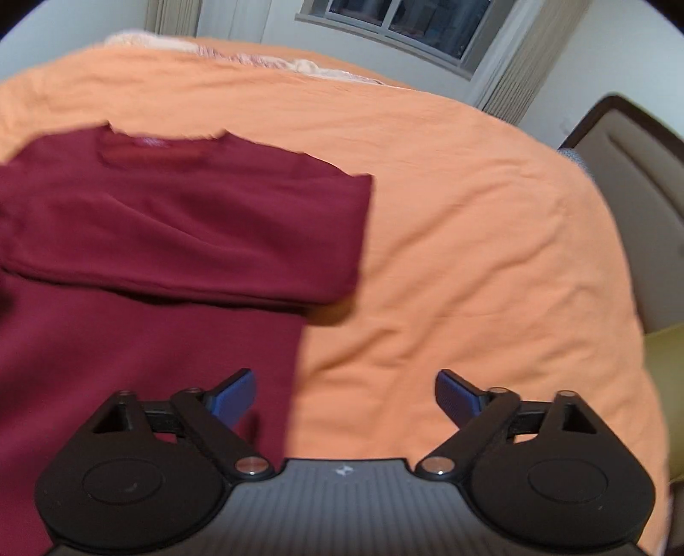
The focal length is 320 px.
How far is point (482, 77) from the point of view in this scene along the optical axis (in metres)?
1.737

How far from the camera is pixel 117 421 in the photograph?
0.073 m

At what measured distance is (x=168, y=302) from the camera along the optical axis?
179mm

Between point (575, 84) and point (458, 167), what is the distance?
6.690 feet

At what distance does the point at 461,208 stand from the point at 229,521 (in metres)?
0.334

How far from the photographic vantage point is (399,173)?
336 millimetres

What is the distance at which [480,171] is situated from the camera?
13.93 inches

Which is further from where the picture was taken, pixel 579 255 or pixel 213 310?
pixel 579 255

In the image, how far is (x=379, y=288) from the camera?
0.815ft

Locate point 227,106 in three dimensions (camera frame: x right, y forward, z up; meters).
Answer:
(-0.160, 0.350, 0.266)

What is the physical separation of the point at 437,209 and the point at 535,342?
163mm

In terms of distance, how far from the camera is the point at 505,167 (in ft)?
1.206

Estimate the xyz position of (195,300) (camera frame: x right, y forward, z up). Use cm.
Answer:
(-9.4, 18.3, 0.1)

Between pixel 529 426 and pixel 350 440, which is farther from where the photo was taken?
pixel 350 440

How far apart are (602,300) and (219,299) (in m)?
0.381

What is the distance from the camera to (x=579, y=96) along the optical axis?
1.237m

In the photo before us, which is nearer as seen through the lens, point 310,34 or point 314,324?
point 314,324

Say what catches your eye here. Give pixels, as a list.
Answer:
- folded-in sleeve (192, 239)
